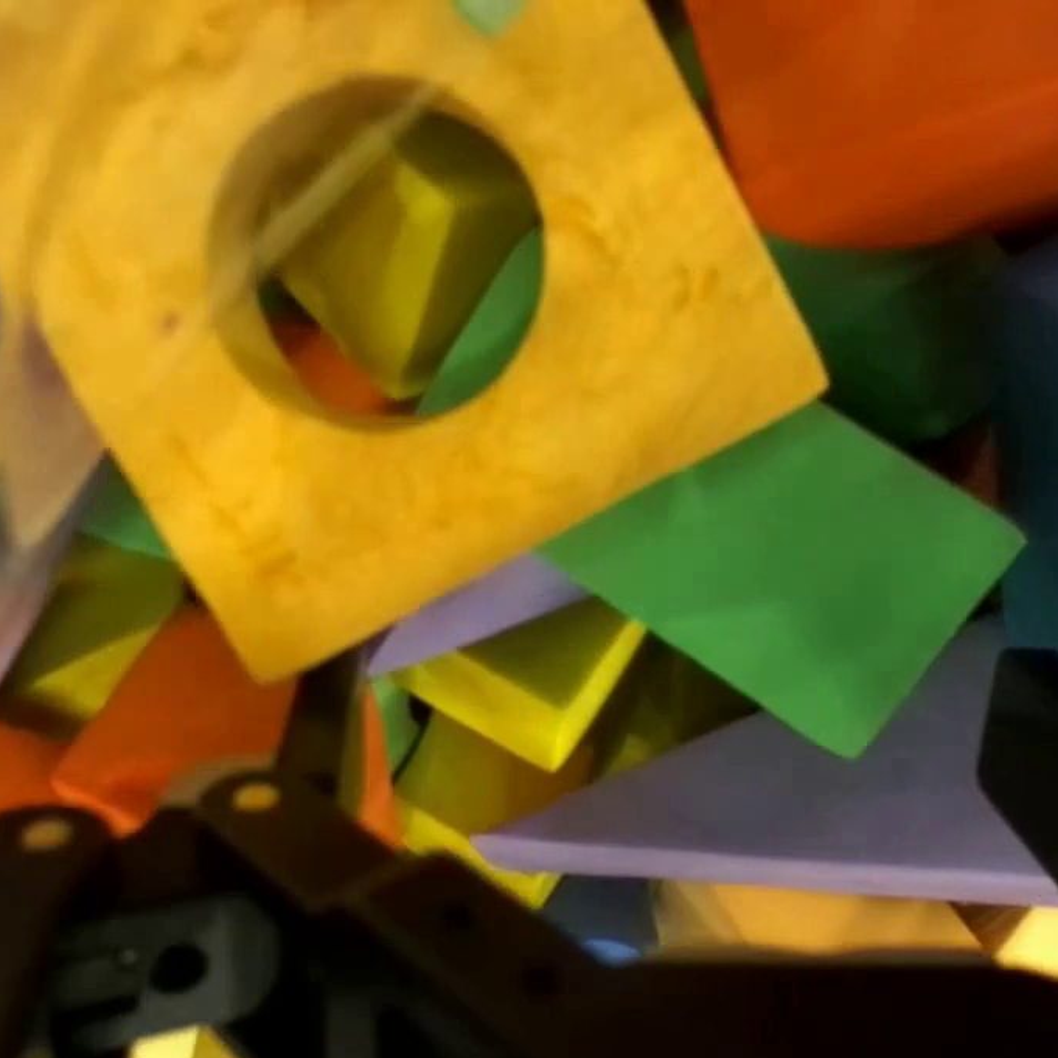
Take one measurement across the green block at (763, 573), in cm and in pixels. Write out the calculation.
Actual size ≈ 3.6 cm
Edges: (704, 663), (861, 429)
Size in the image = √((861 - 704)² + (663 - 429)²) = 282 px
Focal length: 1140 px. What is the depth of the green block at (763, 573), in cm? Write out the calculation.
Depth = focal length × actual size / size in the image = 1140 × 3.6 / 282 = 14.6 cm
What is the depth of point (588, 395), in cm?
12.9
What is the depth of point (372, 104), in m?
0.125
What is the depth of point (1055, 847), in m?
0.141
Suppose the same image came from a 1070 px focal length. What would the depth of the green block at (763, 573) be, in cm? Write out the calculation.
Depth = focal length × actual size / size in the image = 1070 × 3.6 / 282 = 13.7 cm
